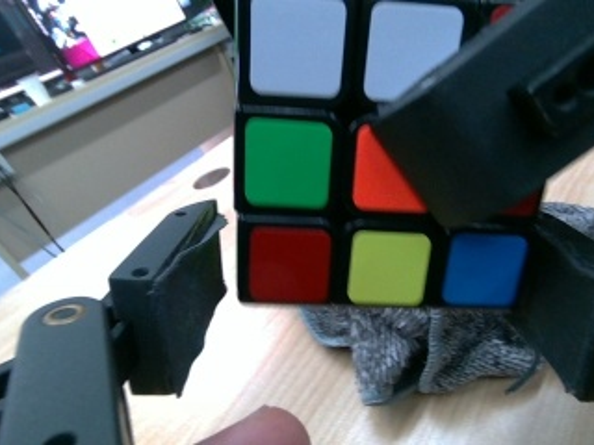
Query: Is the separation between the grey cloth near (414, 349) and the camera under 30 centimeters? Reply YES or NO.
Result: YES
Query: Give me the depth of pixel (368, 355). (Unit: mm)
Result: Roughly 174 millimeters from the viewpoint.
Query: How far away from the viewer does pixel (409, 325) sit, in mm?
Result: Roughly 164 millimeters.
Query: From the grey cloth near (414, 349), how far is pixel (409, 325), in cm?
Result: About 1.3 centimeters, straight-line.
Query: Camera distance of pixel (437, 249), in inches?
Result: 3.1 inches.
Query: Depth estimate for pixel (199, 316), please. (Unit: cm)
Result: Around 8.4 centimeters.
